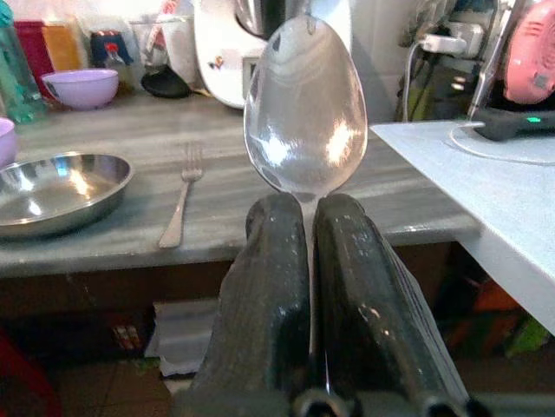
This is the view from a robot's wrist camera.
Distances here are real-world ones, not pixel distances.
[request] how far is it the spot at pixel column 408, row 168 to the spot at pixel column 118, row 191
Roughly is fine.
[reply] 314 mm
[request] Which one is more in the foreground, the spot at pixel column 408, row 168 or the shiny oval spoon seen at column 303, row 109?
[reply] the shiny oval spoon seen at column 303, row 109
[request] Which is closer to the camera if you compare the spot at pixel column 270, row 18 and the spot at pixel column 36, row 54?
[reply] the spot at pixel column 270, row 18
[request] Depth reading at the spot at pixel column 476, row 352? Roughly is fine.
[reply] 897 mm
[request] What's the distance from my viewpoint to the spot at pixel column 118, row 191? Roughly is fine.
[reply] 314 mm
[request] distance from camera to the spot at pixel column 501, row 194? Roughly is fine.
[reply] 358 mm
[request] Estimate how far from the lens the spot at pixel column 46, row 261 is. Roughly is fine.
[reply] 281 mm
